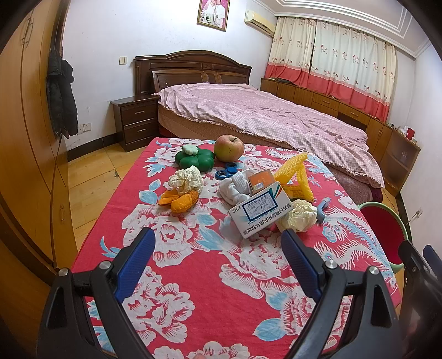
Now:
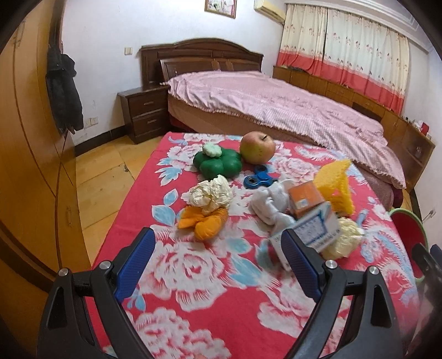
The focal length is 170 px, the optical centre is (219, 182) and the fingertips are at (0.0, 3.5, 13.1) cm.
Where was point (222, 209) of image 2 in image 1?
[193, 190]
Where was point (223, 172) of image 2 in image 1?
[198, 166]
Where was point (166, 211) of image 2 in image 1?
[151, 194]
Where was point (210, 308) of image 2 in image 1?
[179, 265]
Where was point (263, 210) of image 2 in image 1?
[227, 193]
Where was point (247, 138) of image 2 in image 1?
[219, 140]
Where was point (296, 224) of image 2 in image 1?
[250, 199]
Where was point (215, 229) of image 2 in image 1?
[186, 203]
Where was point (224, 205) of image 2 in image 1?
[195, 188]
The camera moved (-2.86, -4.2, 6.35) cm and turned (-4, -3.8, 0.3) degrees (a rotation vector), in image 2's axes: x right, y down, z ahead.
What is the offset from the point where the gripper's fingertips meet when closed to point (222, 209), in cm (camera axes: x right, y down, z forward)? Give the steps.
Match in image 1: (193, 190)
Lens distortion: small
Corrected for the turn = (193, 190) rotated by (4, 3.8, -0.3) degrees = (204, 178)
Shift in y = 178 - 209 = -31 px
Pixels from centre = 178 - 182 = -4 px
Depth = (focal length · move down - pixels from centre · move ahead) / shift = (170 · (-4.2) - (-4) · 6.35) / (-31) = (-714 - (-25.4)) / (-31) = -688.6 / (-31) = 22.2 cm
Right of the camera = (x - centre x) · depth / focal length = (222 - 219) · 22.2 / 170 = 0.4 cm
Down from the camera = (y - centre y) · depth / focal length = (209 - 182) · 22.2 / 170 = 3.5 cm
From the fingertips = (right, down, depth) - fingertips = (0.4, 3.5, 22.2) - (0.0, 3.5, 13.1) = (0.4, 0.0, 9.1) cm
Is that point where the fingertips would close? no
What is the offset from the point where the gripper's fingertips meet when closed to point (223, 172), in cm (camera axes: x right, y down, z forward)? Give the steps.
Match in image 1: (198, 166)
Lens distortion: small
Corrected for the turn = (198, 166) rotated by (4, 3.8, -0.3) degrees = (209, 154)
Shift in y = 154 - 172 = -18 px
Pixels from centre = 154 - 182 = -28 px
Depth = (focal length · move down - pixels from centre · move ahead) / shift = (170 · (-4.2) - (-28) · 6.35) / (-18) = (-714 - (-177.8)) / (-18) = -536.2 / (-18) = 29.8 cm
Right of the camera ≈ 0.9 cm
Down from the camera ≈ -1.9 cm
From the fingertips = (right, down, depth) - fingertips = (0.9, -1.9, 29.8) - (0.0, 3.5, 13.1) = (0.9, -5.4, 16.7) cm
Is that point where the fingertips would close? no
